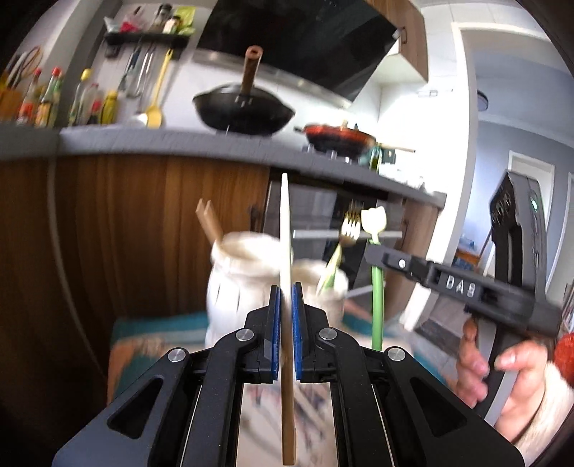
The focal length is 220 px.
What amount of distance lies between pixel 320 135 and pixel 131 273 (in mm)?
800

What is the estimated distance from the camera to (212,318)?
220 millimetres

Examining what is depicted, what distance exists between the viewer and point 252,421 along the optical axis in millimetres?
171

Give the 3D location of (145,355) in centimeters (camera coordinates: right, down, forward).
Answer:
(-18.0, 15.0, 20.7)

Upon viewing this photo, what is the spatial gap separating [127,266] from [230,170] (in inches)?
11.59

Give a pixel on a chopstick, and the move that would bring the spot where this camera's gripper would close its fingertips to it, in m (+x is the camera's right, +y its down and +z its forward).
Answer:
(285, 230), offset (-0.001, -0.040, 0.023)

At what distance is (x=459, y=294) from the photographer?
3.54 inches

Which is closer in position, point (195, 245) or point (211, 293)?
point (211, 293)

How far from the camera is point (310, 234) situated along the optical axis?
1.733 ft

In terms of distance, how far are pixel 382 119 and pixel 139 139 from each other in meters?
1.508

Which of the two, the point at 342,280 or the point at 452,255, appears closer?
the point at 342,280

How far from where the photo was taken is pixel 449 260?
3.605 feet

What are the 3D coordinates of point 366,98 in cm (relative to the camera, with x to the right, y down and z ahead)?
(53.7, -94.1, 121.2)

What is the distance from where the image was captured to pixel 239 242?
0.835 ft

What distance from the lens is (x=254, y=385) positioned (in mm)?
221

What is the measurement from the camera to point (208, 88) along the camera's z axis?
773 millimetres

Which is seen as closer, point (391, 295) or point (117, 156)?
point (117, 156)

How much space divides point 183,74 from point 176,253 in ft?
2.678
